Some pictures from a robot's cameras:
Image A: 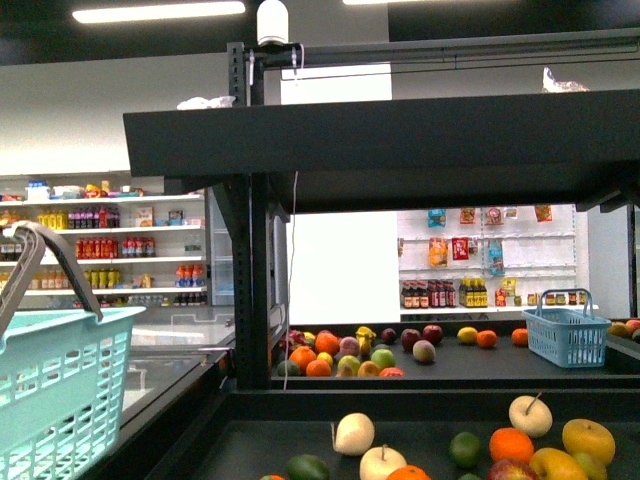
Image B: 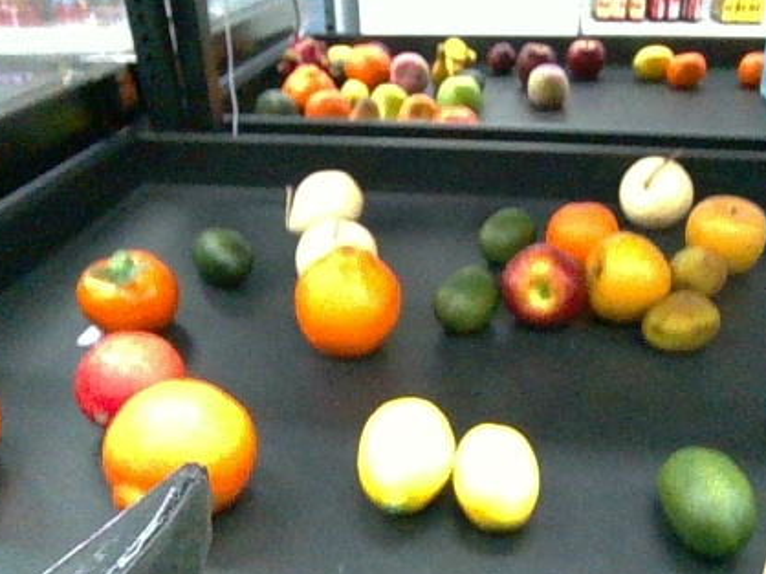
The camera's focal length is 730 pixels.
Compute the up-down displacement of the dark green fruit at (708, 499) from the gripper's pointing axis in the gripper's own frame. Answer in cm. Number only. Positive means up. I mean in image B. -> -25.4
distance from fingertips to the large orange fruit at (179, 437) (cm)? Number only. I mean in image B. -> 40.1
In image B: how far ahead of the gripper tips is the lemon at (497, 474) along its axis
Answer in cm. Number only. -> 29.0
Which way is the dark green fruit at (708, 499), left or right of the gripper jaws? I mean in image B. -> right
